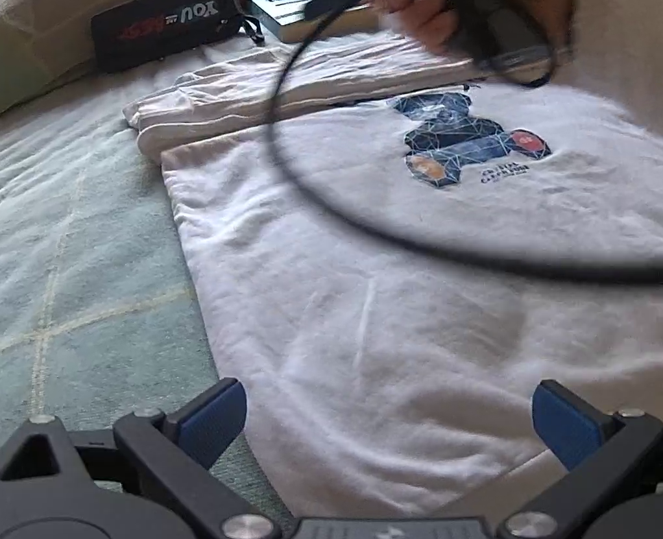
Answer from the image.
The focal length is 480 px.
Question: How far does the point at 162,188 lie from the point of view of this shot?
Answer: 31.4 centimeters or so.

Question: Which is more close to camera, the point at 39,145 or the point at 559,299?
Answer: The nearer one is the point at 559,299.

Question: Is the point at 443,480 nearer the camera than the point at 170,173 is? Return a boolean.
Answer: true

Question: distance from camera to the point at 246,443?
Answer: That's 17.2 centimeters.

Question: I'd like the distance from the camera to the point at 194,183.
Answer: Looks like 30.1 centimeters.

